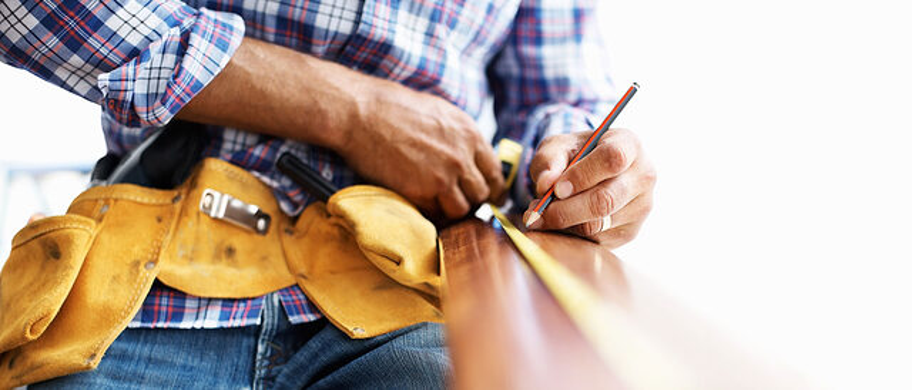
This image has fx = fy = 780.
The estimated depth of pixel (x=80, y=66) from the camera is 24 in.
The estimated depth of the pencil located at (x=584, y=151) from the camera is 26 in.
The estimated depth of the yellow leather tool pouch located at (x=366, y=261) from the camera is 27 in.
The estimated depth of the shirt cuff located at (x=171, y=69) from the camera is 24 in.
